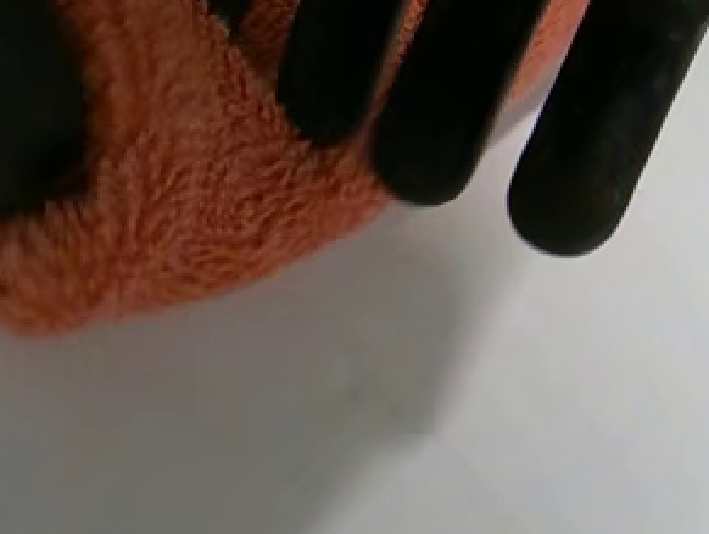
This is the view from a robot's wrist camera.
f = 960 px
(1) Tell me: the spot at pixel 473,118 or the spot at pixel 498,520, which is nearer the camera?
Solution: The spot at pixel 473,118.
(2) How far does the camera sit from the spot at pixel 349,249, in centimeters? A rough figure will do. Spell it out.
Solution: Seventeen centimetres.
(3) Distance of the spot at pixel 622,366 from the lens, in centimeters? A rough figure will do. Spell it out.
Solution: Nineteen centimetres.
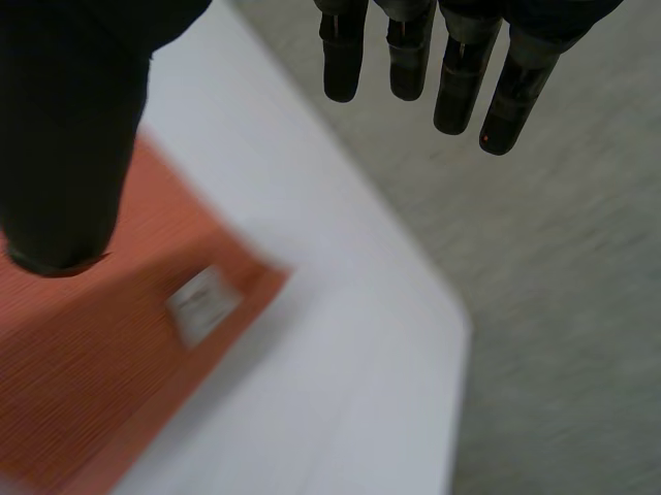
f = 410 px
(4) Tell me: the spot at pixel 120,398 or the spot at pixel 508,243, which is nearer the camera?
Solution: The spot at pixel 120,398.
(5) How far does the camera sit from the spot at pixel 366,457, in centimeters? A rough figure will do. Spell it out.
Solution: Twenty-nine centimetres.
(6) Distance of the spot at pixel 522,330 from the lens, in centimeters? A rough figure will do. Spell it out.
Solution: Sixty-three centimetres.
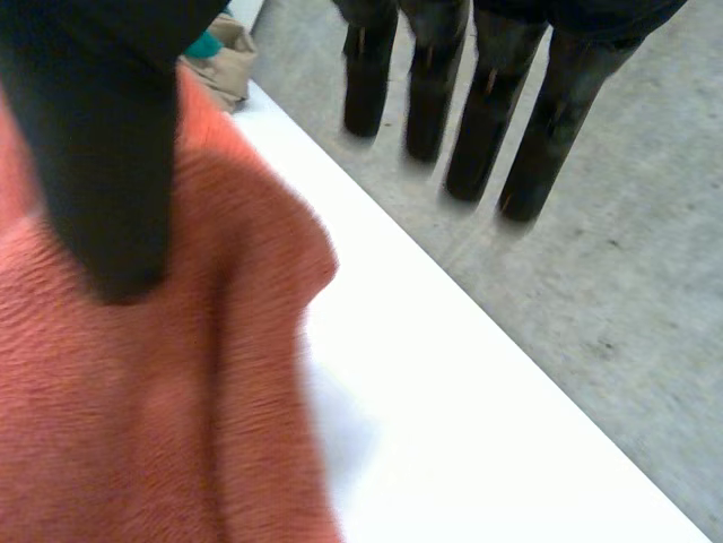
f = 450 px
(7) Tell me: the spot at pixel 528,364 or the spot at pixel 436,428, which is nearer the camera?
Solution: The spot at pixel 436,428.
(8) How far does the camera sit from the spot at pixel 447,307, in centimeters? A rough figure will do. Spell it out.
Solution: Fifty-three centimetres.
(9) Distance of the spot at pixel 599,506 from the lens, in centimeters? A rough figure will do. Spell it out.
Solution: Thirty-eight centimetres.
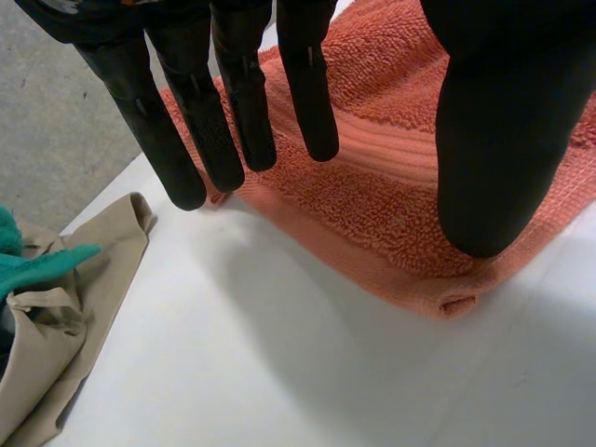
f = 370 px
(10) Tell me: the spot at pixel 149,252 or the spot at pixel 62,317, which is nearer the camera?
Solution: The spot at pixel 62,317.
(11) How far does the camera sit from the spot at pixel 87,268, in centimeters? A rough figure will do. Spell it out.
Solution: Twenty-eight centimetres.
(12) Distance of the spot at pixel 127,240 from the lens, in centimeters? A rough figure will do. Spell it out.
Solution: Twenty-six centimetres.
